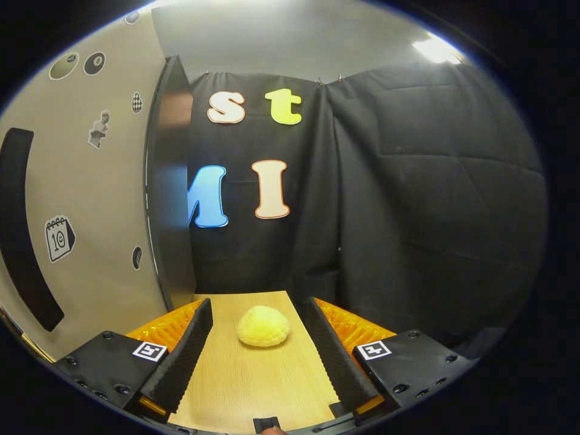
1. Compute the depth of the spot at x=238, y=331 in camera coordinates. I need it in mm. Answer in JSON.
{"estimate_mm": 454}
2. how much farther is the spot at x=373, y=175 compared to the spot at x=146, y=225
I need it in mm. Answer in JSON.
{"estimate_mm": 457}
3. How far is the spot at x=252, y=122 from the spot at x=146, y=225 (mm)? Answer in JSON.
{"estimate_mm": 759}
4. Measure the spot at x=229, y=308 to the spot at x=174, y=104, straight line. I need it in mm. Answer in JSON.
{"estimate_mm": 785}
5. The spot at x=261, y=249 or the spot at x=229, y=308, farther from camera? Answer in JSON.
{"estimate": "spot at x=261, y=249"}
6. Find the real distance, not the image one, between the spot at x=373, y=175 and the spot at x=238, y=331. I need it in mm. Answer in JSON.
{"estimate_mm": 812}
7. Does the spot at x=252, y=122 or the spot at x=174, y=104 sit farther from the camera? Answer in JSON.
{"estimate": "spot at x=252, y=122"}
